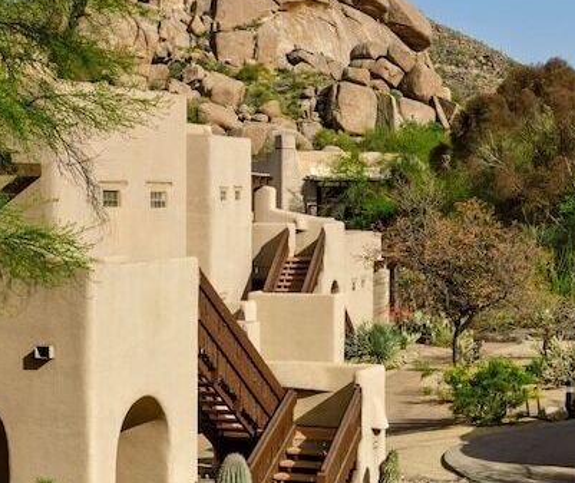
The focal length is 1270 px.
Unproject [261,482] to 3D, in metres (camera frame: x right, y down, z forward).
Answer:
(-0.41, 3.81, 19.98)

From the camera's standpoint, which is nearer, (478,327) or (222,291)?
(222,291)

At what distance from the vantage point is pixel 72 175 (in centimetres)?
1958

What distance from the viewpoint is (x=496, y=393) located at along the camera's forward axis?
97.4 feet

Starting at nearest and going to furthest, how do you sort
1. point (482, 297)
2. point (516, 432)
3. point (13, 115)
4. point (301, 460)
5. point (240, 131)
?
1. point (13, 115)
2. point (301, 460)
3. point (516, 432)
4. point (482, 297)
5. point (240, 131)

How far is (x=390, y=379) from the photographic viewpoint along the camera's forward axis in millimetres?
35209

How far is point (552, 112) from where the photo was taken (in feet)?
173

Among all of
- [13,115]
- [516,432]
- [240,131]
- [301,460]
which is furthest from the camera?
[240,131]

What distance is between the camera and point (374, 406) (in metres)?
22.2

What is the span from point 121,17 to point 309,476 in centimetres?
793

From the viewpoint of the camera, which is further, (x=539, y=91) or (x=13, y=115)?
(x=539, y=91)

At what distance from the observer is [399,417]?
30721mm

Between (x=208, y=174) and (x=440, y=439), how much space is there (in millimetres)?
7826

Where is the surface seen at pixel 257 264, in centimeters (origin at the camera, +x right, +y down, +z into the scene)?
(-77, 59, 3281)

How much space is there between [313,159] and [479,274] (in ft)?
65.8

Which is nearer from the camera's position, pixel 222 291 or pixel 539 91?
pixel 222 291

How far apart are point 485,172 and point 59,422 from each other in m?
39.3

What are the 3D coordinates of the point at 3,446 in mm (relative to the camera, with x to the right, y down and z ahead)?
(-3989, 2887, 17993)

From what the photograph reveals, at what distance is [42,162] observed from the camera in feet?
61.7

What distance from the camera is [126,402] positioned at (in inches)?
615

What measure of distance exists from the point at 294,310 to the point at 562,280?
67.6ft

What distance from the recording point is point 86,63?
1674 cm

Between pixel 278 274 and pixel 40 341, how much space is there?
17526 mm
